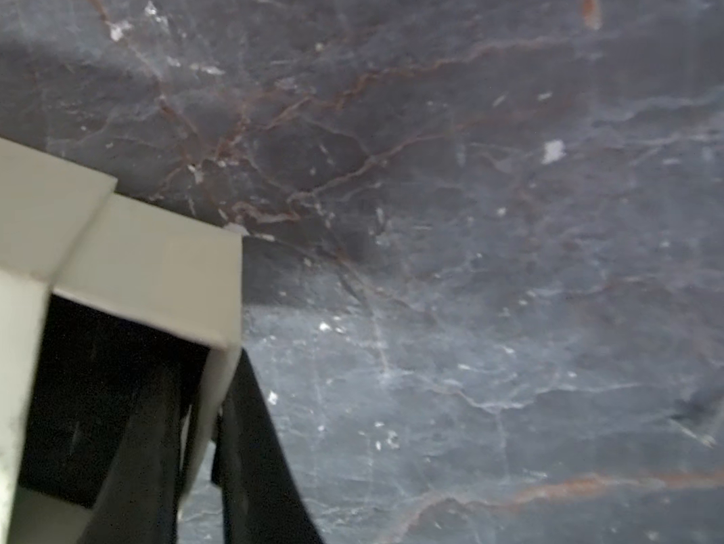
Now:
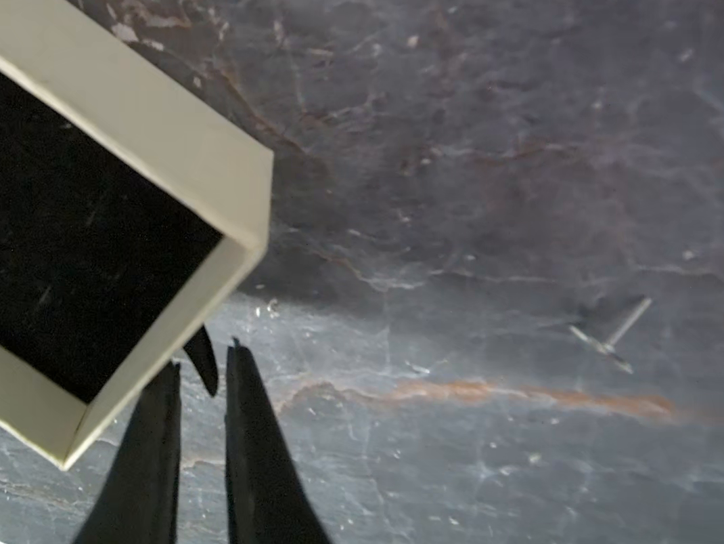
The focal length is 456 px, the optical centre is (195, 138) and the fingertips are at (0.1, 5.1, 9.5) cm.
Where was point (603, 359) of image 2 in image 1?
[702, 442]
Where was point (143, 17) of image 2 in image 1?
[254, 216]
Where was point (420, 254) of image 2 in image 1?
[526, 377]
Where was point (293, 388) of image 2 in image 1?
[418, 508]
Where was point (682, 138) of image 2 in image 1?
out of view
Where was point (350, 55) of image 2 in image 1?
[447, 227]
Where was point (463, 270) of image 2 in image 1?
[567, 386]
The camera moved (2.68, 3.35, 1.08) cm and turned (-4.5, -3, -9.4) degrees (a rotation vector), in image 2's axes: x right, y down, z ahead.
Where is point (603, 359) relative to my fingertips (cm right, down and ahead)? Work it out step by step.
Same point in image 1: (702, 442)
Lens distortion: small
Corrected for the turn = (702, 442) rotated by (4.5, 3, 9.4) degrees = (672, 487)
Parallax in y = 487 - 359 = 128 px
Pixels from centre = 487 - 138 = 349 px
Depth = (focal length * move down - pixels from centre * move ahead) / parallax = (456 * 3.35 - 349 * 1.08) / 128 = (1527.6 - 376.92) / 128 = 1150.68 / 128 = 9.0 cm
Right of the camera ~ 8.1 cm
Down from the camera ~ 4.1 cm
Offset = (right, down, depth) - fingertips = (8.1, 4.1, 9.0) - (0.1, 5.1, 9.5) = (8.0, -1.0, -0.5) cm
If I closed now, would that point be between the fingertips? no
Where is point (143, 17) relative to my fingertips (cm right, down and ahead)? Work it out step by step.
Same point in image 1: (254, 216)
Lens distortion: small
Corrected for the turn = (254, 216) rotated by (4.5, 3, 9.4) degrees = (267, 191)
Parallax in y = 191 - 17 = 174 px
Pixels from centre = 191 - 138 = 53 px
Depth = (focal length * move down - pixels from centre * move ahead) / parallax = (456 * 3.35 - 53 * 1.08) / 174 = (1527.6 - 57.24) / 174 = 1470.36 / 174 = 8.5 cm
Right of the camera = (x - centre x) * depth / focal length = (143 - 195) * 8.5 / 456 = -1.0 cm
Down from the camera = (y - centre y) * depth / focal length = (17 - 138) * 8.5 / 456 = -2.3 cm
Offset = (right, down, depth) - fingertips = (-1.0, -2.3, 8.5) - (0.1, 5.1, 9.5) = (-1.1, -7.4, -1.0) cm
If I closed now, would that point be between the fingertips? no
